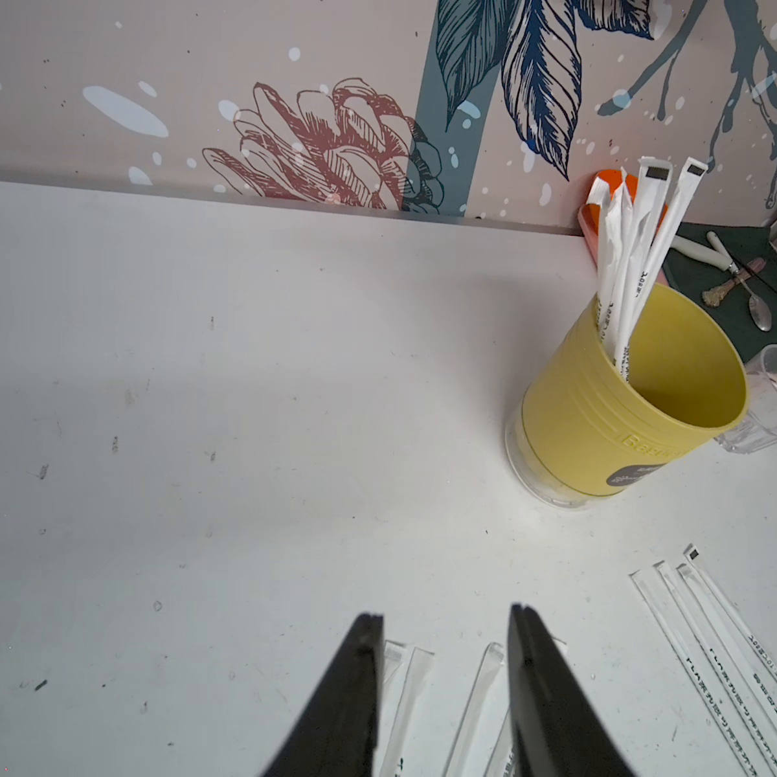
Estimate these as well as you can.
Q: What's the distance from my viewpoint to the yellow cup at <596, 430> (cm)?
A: 28.5 cm
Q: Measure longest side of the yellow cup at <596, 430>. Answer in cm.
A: 18.2 cm
